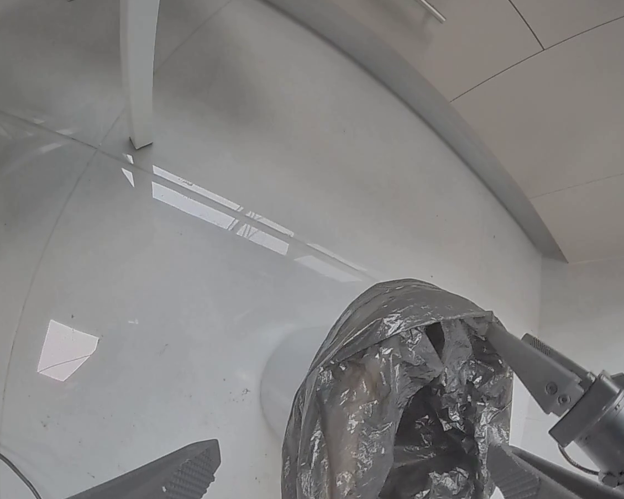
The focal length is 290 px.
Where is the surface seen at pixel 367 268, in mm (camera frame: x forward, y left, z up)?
(498, -98, -32)

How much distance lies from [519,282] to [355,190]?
696 mm

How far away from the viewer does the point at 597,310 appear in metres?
0.67

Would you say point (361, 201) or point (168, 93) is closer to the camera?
point (168, 93)

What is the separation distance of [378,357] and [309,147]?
1.370 feet

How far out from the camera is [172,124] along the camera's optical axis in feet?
1.29

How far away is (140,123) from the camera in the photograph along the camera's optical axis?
316 millimetres

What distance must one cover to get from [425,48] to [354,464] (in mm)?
643

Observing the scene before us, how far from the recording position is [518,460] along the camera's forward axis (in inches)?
2.19

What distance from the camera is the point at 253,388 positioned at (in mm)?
359

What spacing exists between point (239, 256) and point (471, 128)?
0.61 meters

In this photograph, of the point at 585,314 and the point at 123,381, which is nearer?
the point at 123,381

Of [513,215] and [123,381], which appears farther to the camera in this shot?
[513,215]

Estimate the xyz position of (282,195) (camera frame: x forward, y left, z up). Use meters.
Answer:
(0.450, 0.046, 0.083)

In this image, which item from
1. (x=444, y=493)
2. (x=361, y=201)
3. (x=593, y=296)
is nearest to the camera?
(x=444, y=493)

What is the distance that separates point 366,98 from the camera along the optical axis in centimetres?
59.6

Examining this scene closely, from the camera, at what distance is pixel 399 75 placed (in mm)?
597

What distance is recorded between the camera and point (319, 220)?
0.47 metres

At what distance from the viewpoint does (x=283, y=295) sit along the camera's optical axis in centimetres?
41.3

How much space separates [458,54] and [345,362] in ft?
1.92

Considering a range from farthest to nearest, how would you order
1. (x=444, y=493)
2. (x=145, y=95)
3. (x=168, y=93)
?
(x=168, y=93)
(x=145, y=95)
(x=444, y=493)

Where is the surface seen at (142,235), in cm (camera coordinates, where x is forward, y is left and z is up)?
(34.3, 21.5, 2.5)

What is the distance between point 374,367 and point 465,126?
2.280ft
